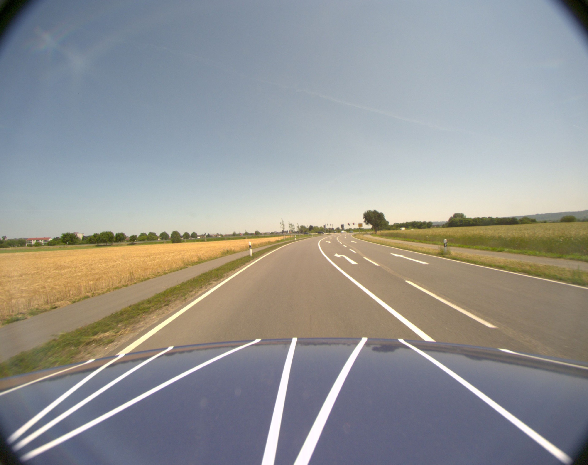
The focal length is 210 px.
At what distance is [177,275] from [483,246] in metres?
24.3

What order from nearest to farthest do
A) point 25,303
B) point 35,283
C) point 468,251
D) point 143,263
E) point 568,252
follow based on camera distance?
point 25,303 < point 35,283 < point 568,252 < point 468,251 < point 143,263

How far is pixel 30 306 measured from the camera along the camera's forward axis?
7942 mm

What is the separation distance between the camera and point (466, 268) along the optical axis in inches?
346

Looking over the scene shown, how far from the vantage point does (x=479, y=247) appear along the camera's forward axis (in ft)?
59.0

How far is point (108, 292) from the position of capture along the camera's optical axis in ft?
33.2

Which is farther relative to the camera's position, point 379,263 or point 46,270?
point 46,270

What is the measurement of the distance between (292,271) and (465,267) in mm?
7612

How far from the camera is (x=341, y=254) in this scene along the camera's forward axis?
1461 cm

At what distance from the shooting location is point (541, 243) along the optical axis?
13.3 meters

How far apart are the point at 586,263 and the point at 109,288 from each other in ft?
76.9

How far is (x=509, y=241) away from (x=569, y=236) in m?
3.84

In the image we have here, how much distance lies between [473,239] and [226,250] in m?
26.9

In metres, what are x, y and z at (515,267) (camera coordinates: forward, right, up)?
(8.59, 9.15, -1.34)

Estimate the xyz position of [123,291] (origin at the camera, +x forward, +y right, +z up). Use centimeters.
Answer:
(1035, -860, -282)

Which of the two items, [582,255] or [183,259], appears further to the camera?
[183,259]

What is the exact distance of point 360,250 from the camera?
58.0 ft

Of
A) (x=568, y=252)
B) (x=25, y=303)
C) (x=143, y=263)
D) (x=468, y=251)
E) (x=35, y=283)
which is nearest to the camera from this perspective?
(x=25, y=303)

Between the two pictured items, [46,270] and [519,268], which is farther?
[46,270]

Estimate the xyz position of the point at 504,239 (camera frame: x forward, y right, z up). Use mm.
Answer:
(15976, 16198, -335)

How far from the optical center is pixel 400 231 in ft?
127

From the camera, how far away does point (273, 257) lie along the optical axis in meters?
14.0

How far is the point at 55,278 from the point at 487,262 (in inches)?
890
